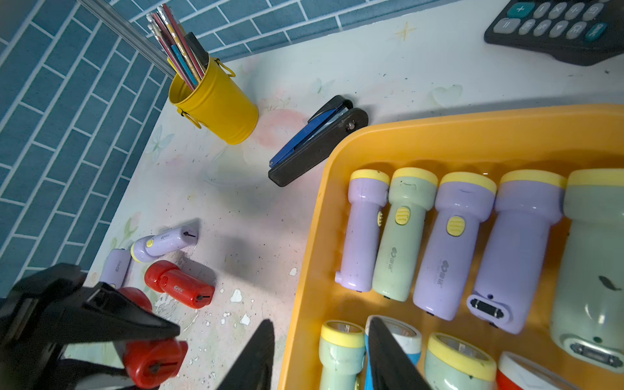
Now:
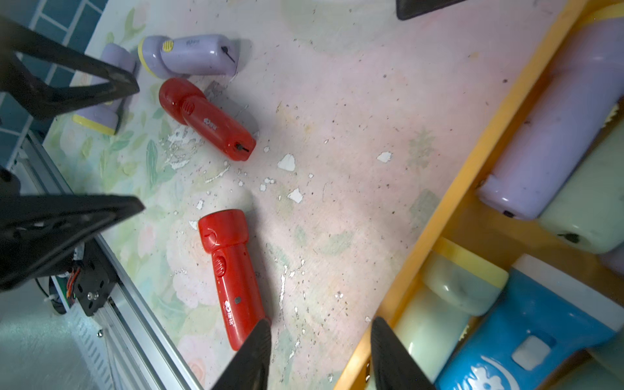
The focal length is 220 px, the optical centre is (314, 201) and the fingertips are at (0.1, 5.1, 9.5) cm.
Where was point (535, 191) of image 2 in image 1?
[355, 275]
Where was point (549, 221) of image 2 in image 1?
[375, 290]
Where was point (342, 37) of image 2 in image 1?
[254, 203]
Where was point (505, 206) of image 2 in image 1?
[348, 288]
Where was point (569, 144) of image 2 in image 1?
[362, 244]
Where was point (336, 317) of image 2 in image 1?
out of view
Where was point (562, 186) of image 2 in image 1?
[374, 268]
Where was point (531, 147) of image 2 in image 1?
[347, 250]
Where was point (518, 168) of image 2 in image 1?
[346, 264]
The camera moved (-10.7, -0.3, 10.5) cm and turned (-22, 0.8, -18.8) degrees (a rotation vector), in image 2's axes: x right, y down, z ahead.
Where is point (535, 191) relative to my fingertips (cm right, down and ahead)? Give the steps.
Same point in image 1: (355, 275)
Lens distortion: small
Corrected for the turn = (355, 275) rotated by (22, -0.8, 18.8) degrees = (338, 197)
Shift in x = 338 - 535 = -197 px
Pixels from centre = 338 - 314 = 24 px
Depth = (focal length · move right - pixels from centre · move ahead) / shift = (220 · (-10.7) - 24 · 10.5) / (-197) = (-2354 - 252) / (-197) = -2606 / (-197) = 13.2 cm
Right of the camera = (x - centre x) · depth / focal length = (535 - 314) · 13.2 / 220 = 13.3 cm
Down from the camera = (y - centre y) · depth / focal length = (191 - 201) · 13.2 / 220 = -0.6 cm
Offset = (right, down, depth) - fingertips = (13.3, -0.6, 13.2) - (0.1, 5.1, 9.5) = (13.2, -5.7, 3.7) cm
Between the fingers? no
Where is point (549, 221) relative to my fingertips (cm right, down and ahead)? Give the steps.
Same point in image 1: (375, 290)
Lens distortion: small
Corrected for the turn = (375, 290) rotated by (22, -0.8, 18.8) degrees = (351, 215)
Shift in x = 351 - 549 = -198 px
Pixels from centre = 351 - 314 = 37 px
Depth = (focal length · move right - pixels from centre · move ahead) / shift = (220 · (-10.7) - 37 · 10.5) / (-198) = (-2354 - 388.5) / (-198) = -2742.5 / (-198) = 13.9 cm
Right of the camera ≈ 14.9 cm
Down from the camera ≈ 1.1 cm
Offset = (right, down, depth) - fingertips = (14.9, 1.1, 13.9) - (0.1, 5.1, 9.5) = (14.8, -4.0, 4.4) cm
Between the fingers? no
